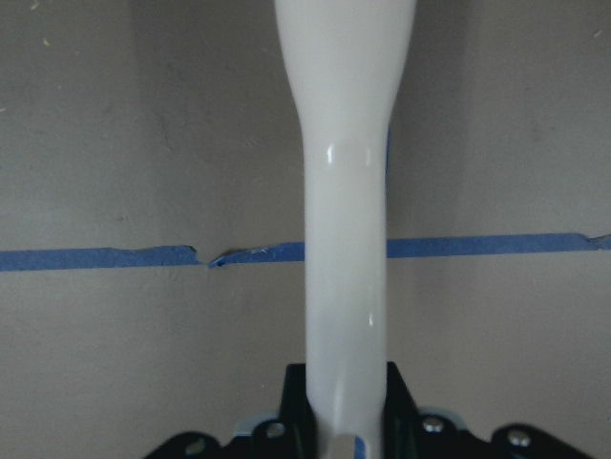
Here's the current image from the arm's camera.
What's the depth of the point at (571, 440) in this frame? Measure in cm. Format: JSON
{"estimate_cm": 26.3}
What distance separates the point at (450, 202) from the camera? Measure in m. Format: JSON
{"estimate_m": 0.205}
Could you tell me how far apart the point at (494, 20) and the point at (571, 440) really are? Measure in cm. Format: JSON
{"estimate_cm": 24.0}
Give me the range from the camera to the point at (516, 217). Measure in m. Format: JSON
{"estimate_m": 0.210}
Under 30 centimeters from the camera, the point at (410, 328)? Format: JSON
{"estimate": true}
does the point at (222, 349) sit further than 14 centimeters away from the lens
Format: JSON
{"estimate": true}
